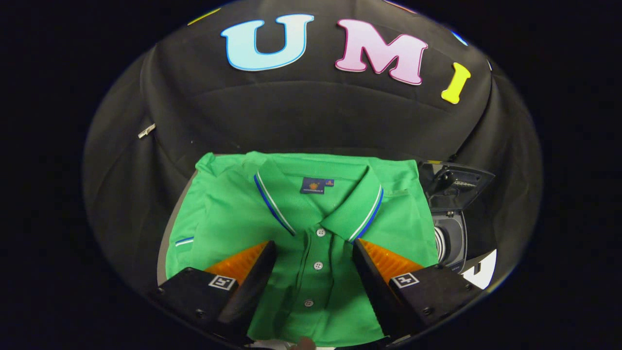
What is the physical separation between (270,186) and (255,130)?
0.579 meters

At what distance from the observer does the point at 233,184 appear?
20.6 centimetres

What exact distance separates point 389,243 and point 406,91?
68.4 centimetres

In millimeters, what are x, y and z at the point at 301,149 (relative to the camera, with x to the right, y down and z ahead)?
(-68, -187, 792)

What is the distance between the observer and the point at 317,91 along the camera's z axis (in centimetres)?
52.0

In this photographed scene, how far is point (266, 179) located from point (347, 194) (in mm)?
113

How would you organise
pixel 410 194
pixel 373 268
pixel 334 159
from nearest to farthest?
pixel 373 268, pixel 410 194, pixel 334 159

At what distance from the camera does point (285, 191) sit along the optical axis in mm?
205

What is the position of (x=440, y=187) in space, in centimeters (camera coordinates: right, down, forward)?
(33.4, 1.8, 32.7)

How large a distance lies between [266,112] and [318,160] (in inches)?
19.45

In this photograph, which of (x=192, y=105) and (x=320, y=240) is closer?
(x=320, y=240)

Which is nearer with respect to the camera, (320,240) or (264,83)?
(320,240)

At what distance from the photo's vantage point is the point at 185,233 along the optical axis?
148mm

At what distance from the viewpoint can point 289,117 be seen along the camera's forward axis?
625 mm

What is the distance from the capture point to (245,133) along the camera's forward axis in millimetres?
677

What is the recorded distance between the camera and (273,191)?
202 millimetres

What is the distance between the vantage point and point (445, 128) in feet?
2.042

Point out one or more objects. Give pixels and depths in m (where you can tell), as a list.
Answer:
- green polo shirt [311, 218]: 0.183 m
- washing machine [452, 228]
